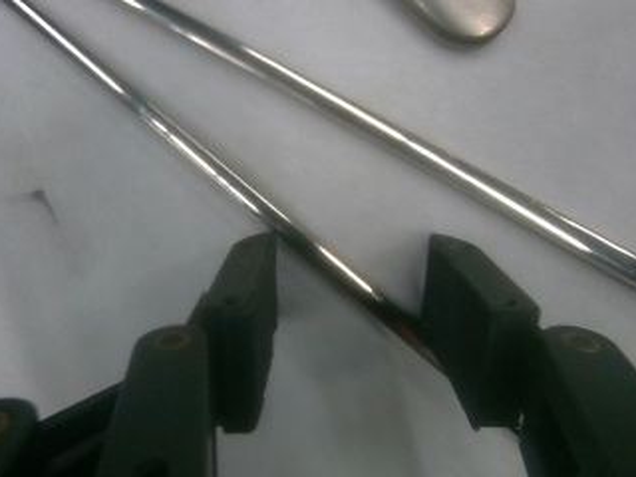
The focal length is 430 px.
Relative to the camera, the spot at (x=197, y=233) sits at a depth of 0.11m.
Measured from the camera, the spot at (x=410, y=368) is 0.11m away.
Along the camera's viewing axis, the spot at (x=297, y=132) is 0.10m out.
From the viewpoint of this photo, the spot at (x=452, y=394) is 0.11m away.
Measured in 3D, the distance from the spot at (x=360, y=356) to the spot at (x=297, y=132) is 0.06m.
The actual distance between the spot at (x=410, y=368) and the spot at (x=197, y=233) is close to 0.06m.
The spot at (x=273, y=52) lies at roughly 0.10m from the camera.
From the lens, the spot at (x=360, y=356) is about 0.11m away.
